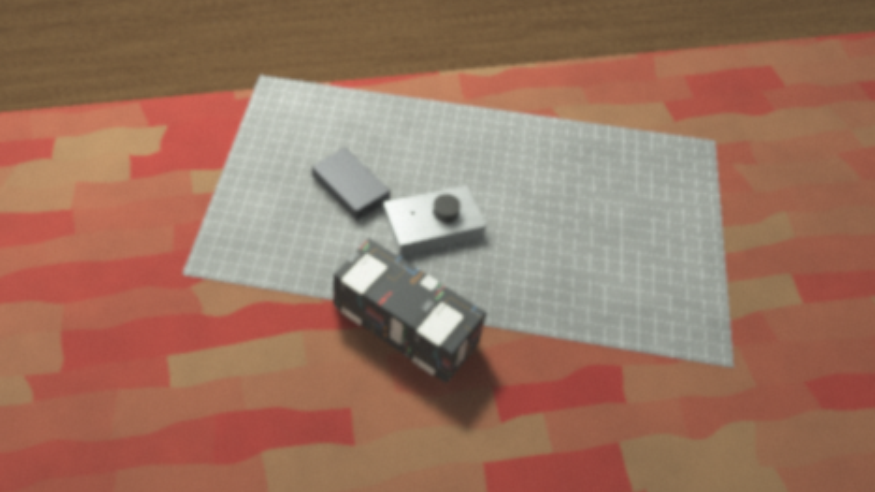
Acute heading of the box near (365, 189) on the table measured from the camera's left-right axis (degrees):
49
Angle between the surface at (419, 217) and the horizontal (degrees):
1
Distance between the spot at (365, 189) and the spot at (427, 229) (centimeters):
6.5
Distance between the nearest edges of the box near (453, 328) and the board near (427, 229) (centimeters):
2.8
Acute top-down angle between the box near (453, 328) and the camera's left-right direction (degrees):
35
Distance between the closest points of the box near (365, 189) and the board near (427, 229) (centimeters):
0.7
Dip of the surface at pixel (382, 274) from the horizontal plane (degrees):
0
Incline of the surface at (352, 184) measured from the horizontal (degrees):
0
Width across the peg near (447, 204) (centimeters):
2.3
